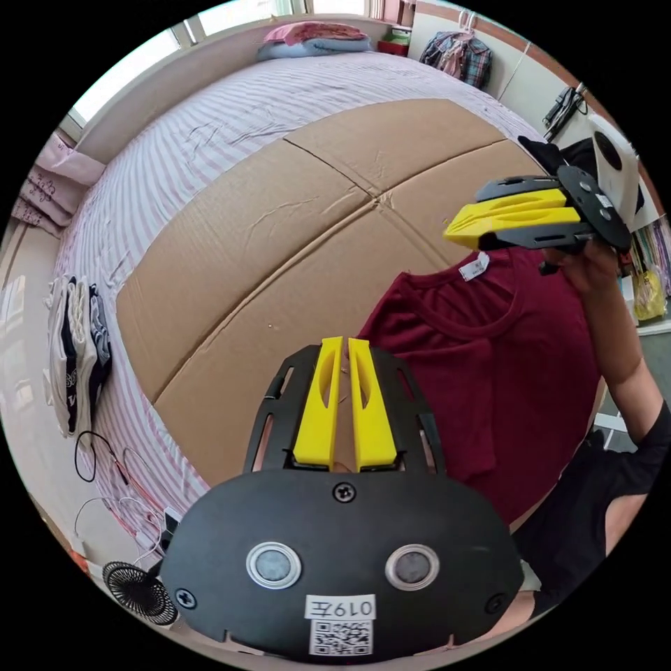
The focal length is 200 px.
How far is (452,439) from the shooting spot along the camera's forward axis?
32.0cm

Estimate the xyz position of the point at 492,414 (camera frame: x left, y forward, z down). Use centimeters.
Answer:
(-32.7, 32.3, 15.7)

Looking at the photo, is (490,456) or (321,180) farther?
(321,180)

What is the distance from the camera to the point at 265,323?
0.361m

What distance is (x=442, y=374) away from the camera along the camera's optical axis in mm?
332

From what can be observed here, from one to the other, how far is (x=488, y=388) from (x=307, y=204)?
1.802ft

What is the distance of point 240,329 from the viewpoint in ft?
1.185

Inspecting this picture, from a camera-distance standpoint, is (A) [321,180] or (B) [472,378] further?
(A) [321,180]

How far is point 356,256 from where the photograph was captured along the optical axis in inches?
14.30

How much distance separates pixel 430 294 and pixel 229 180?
0.587 metres

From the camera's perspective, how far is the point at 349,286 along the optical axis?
36.0 centimetres

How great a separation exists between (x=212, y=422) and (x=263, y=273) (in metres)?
0.334

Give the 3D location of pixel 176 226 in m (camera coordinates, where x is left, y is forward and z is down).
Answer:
(0.449, 0.380, -0.314)

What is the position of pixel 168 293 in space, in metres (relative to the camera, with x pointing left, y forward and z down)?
(0.419, 0.371, -0.116)

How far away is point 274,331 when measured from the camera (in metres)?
0.359

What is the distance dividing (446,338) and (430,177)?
419mm

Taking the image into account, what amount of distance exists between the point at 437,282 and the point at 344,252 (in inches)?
7.57

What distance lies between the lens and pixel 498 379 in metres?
0.328

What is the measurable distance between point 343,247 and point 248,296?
0.697 ft

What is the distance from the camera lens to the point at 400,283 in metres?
0.336
